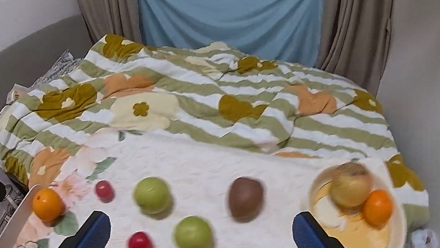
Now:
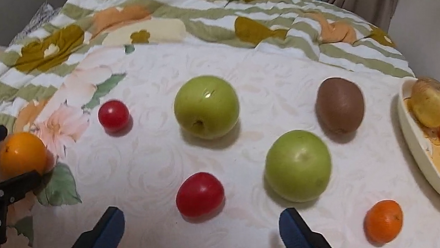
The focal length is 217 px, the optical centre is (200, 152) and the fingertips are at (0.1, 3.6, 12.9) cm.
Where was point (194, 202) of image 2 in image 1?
[135, 246]
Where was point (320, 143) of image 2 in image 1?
[204, 225]
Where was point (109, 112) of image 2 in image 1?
[101, 188]
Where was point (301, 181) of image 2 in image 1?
[184, 245]
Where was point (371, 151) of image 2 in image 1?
[267, 230]
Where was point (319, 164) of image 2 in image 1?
[196, 237]
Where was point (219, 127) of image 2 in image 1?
[156, 208]
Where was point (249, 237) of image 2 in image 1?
out of view
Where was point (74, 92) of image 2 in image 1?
[82, 165]
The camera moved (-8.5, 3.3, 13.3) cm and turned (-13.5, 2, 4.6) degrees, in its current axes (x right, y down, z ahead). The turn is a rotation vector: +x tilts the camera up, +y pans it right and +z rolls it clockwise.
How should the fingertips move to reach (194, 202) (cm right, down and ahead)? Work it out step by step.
Same point in image 1: (135, 246)
Lens distortion: too large to triangulate
Estimated depth ≈ 14.1 cm
Right of the camera = (x - centre x) · depth / focal length = (194 - 200) · 14.1 / 217 = -0.4 cm
Down from the camera = (y - centre y) · depth / focal length = (202 - 152) · 14.1 / 217 = 3.2 cm
Offset = (right, down, depth) - fingertips = (-0.4, 3.2, 14.1) - (0.1, 3.6, 12.9) = (-0.5, -0.4, 1.2) cm
Would closing now pinch that exact spot? maybe
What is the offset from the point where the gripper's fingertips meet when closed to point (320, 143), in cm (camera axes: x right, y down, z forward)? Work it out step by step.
Same point in image 1: (204, 225)
Lens distortion: too large to triangulate
Estimated depth ≈ 13.1 cm
Right of the camera ≈ 8.2 cm
Down from the camera ≈ -0.6 cm
Offset = (right, down, depth) - fingertips = (8.2, -0.6, 13.1) - (0.1, 3.6, 12.9) = (8.1, -4.2, 0.2) cm
Would closing now pinch that exact spot? no
